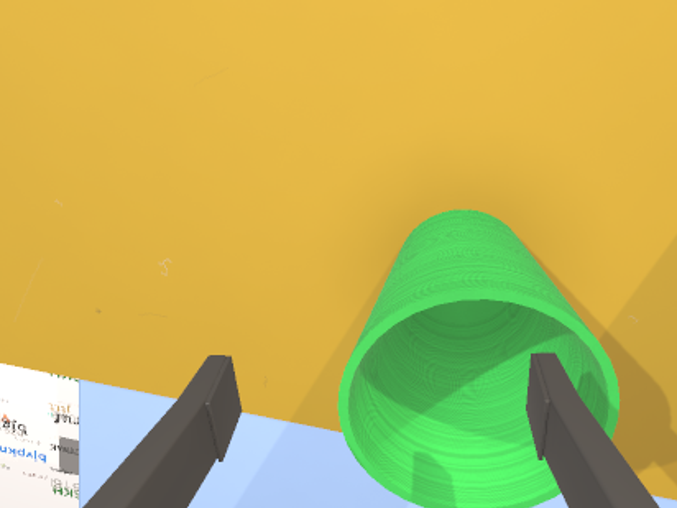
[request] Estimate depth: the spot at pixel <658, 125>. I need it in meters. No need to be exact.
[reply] 0.22 m.
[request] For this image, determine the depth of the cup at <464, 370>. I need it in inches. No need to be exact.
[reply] 9 in.
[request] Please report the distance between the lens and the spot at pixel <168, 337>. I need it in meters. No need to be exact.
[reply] 0.29 m.
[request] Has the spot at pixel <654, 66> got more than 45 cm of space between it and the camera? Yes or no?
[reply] No.
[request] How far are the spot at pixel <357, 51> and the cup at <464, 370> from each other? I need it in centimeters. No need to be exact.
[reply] 13 cm.
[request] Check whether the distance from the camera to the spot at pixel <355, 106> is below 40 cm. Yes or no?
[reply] Yes.
